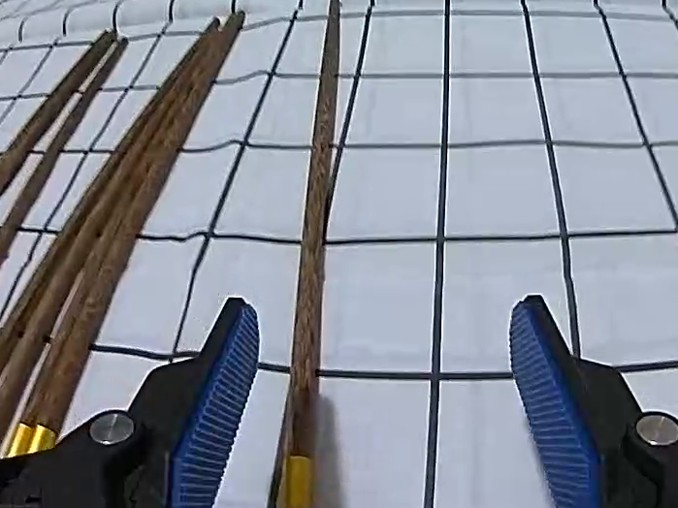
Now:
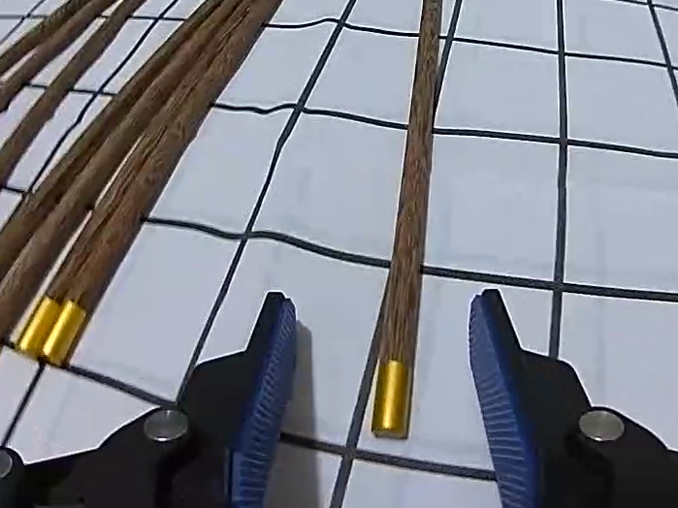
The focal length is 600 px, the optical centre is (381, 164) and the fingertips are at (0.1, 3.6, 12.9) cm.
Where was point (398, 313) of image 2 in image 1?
[296, 414]
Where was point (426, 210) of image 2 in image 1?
[319, 320]
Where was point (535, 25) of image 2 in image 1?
[423, 119]
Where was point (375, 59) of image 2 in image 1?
[274, 177]
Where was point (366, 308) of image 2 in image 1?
[273, 411]
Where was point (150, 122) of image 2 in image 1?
[89, 256]
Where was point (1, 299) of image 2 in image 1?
out of view
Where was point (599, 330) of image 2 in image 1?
[476, 414]
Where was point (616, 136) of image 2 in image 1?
[494, 225]
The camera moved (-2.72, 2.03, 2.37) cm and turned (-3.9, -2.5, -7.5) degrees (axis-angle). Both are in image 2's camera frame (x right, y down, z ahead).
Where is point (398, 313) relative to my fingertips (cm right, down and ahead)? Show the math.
Match in image 1: (296, 414)
Lens distortion: too large to triangulate
Estimated depth ≈ 13.2 cm
Right of the camera = (x - centre x) · depth / focal length = (398 - 381) · 13.2 / 600 = 0.4 cm
Down from the camera = (y - centre y) · depth / focal length = (313 - 164) · 13.2 / 600 = 3.3 cm
Offset = (right, down, depth) - fingertips = (0.4, 3.3, 13.2) - (0.1, 3.6, 12.9) = (0.3, -0.3, 0.3) cm
Between the fingers? yes
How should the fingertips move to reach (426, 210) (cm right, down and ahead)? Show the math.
Match in image 1: (319, 320)
Lens distortion: small
Without the rotation = (319, 320) rotated by (3.9, 2.5, 7.5) degrees = (329, 269)
Shift in x = 329 - 426 = -97 px
Pixels from centre = 329 - 381 = -52 px
Depth = (focal length · move right - pixels from centre · move ahead) / shift = (600 · (-2.72) - (-52) · 2.37) / (-97) = (-1632 - (-123.24)) / (-97) = -1508.76 / (-97) = 15.6 cm
Right of the camera = (x - centre x) · depth / focal length = (426 - 381) · 15.6 / 600 = 1.2 cm
Down from the camera = (y - centre y) · depth / focal length = (210 - 164) · 15.6 / 600 = 1.2 cm
Offset = (right, down, depth) - fingertips = (1.2, 1.2, 15.6) - (0.1, 3.6, 12.9) = (1.1, -2.4, 2.7) cm
Between the fingers? no
